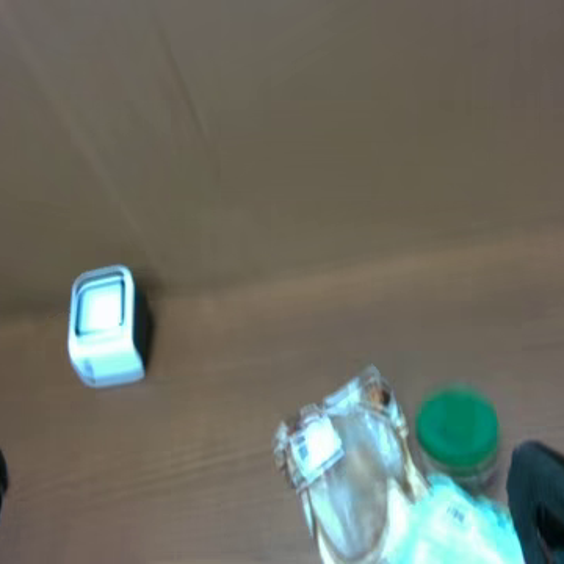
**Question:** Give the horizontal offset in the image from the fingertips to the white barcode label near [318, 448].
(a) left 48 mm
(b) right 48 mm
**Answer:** b

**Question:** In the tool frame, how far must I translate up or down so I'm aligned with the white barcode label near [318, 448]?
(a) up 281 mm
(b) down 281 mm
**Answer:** b

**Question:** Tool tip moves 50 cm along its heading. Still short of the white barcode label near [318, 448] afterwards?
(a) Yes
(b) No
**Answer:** b

